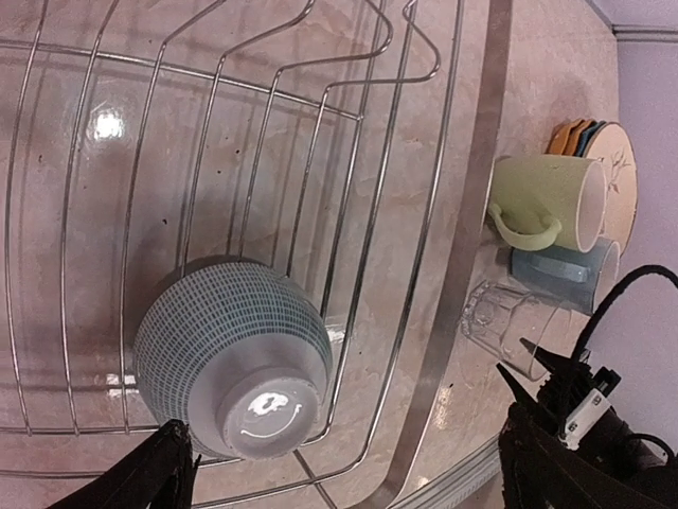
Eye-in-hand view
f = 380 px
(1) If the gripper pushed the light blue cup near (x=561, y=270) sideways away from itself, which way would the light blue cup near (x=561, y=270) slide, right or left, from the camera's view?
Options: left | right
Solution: right
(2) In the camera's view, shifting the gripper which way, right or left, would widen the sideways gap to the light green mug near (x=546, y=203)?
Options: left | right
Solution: left
